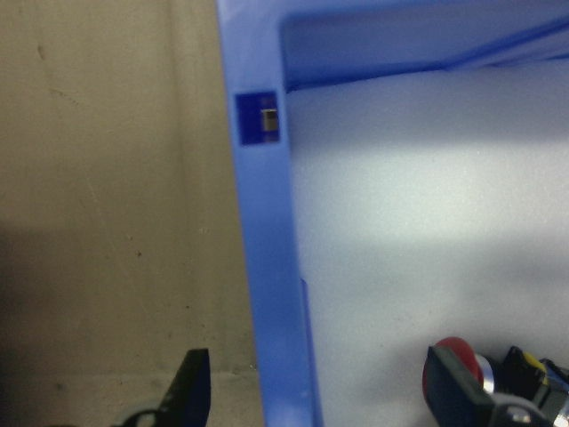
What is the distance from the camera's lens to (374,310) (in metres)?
0.223

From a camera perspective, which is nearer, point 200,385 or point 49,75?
point 200,385

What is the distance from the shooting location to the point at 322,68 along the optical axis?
0.495 ft

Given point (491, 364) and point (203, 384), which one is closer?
point (203, 384)

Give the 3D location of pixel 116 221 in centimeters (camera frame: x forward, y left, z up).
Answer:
(22.0, 9.2, -0.5)

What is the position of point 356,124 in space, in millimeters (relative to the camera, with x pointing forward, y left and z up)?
(203, -34, 44)

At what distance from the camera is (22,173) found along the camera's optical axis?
215 mm

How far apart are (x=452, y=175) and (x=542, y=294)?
0.084 m

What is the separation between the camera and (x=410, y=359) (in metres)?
0.228

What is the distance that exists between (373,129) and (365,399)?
0.151 m

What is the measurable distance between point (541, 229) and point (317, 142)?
0.125m

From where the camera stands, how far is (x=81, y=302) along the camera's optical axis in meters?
0.231

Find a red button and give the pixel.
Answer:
[460, 350]

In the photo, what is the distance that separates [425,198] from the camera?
21.0 centimetres

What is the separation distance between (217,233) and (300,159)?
6.0 cm

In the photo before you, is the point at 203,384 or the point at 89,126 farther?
the point at 89,126

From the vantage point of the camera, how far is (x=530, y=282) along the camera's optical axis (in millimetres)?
219

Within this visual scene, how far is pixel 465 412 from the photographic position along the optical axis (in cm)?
11.6
